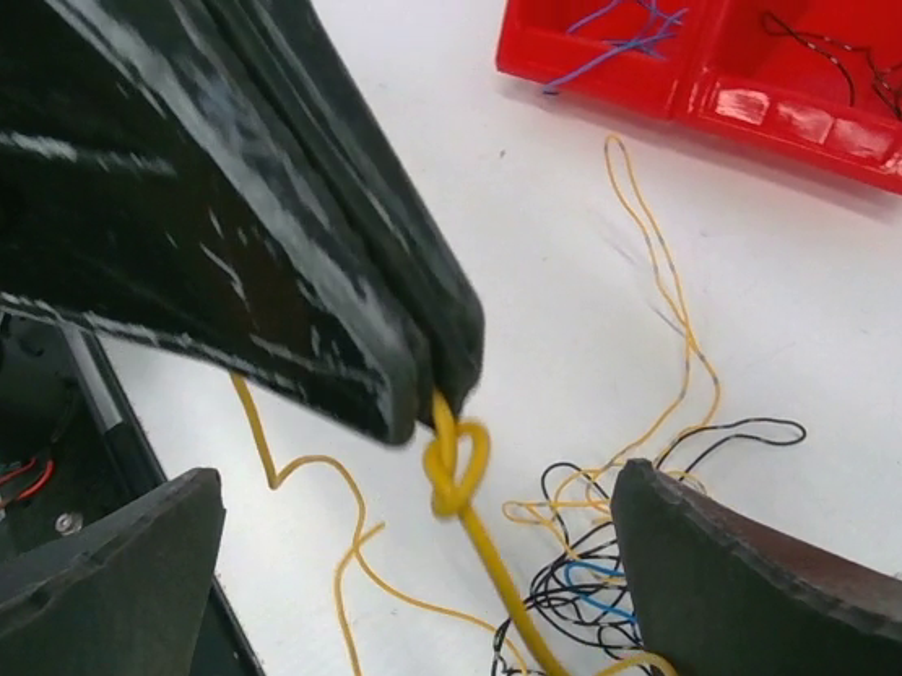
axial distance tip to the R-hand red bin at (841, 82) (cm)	29.3
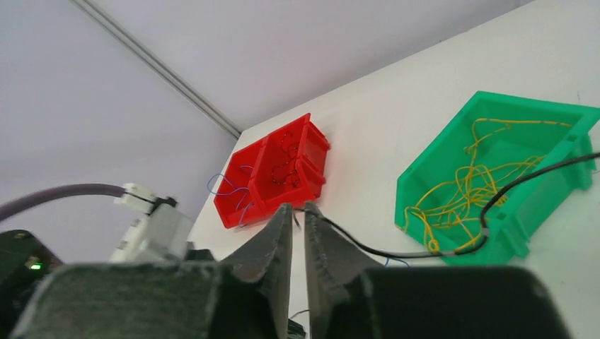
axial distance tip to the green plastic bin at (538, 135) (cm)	15.5
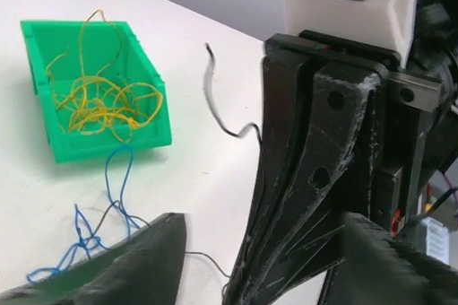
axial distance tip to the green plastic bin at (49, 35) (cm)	33.1
